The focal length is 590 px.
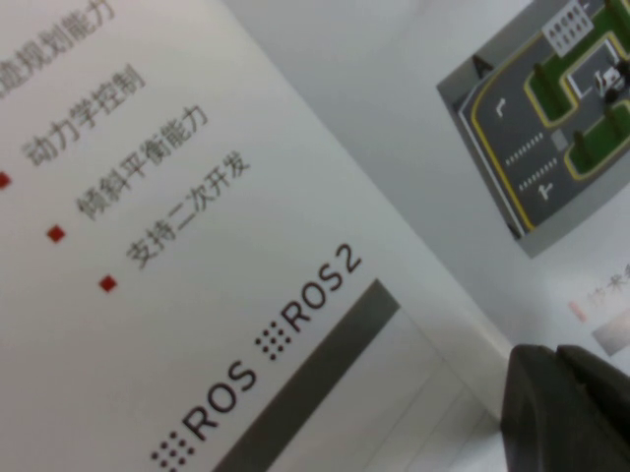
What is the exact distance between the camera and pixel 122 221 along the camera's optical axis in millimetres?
93

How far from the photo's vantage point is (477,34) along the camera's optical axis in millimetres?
126

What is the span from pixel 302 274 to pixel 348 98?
3.5cm

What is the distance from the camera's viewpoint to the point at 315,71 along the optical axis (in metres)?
0.110

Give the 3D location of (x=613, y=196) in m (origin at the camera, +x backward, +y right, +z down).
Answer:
(-0.139, 0.070, -0.011)

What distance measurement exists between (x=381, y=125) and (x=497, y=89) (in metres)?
0.029

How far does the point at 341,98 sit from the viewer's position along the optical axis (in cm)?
11.2

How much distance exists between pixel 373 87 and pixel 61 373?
0.246 ft

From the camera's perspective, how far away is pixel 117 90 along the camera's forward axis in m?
0.094

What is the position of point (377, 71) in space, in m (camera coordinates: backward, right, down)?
(-0.117, 0.013, -0.034)

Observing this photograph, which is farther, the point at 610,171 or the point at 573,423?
the point at 610,171

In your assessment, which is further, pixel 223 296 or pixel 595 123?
pixel 595 123

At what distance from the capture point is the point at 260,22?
0.349 feet

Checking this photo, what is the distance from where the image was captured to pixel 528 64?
128 mm

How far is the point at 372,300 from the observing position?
0.111 metres

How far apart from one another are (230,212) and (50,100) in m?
0.032

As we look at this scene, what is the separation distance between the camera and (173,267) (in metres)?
0.096

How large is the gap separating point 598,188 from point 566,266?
2.0 cm

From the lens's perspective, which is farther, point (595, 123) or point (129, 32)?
point (595, 123)

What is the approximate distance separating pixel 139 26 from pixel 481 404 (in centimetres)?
9.5

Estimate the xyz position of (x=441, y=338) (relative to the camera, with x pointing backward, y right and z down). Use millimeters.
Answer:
(-117, 26, 19)
